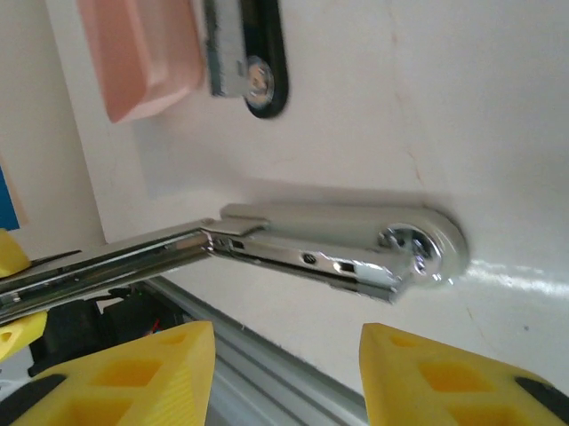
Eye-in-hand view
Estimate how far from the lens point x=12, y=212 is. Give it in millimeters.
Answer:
645 mm, roughly.
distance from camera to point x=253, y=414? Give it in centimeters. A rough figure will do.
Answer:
35 cm from the camera.
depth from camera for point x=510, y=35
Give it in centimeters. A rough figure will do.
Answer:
11 cm from the camera.
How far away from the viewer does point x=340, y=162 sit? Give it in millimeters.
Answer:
That's 181 mm.
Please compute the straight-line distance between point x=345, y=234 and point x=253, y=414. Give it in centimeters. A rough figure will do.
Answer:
The distance is about 26 cm.
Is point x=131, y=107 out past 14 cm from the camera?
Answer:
Yes
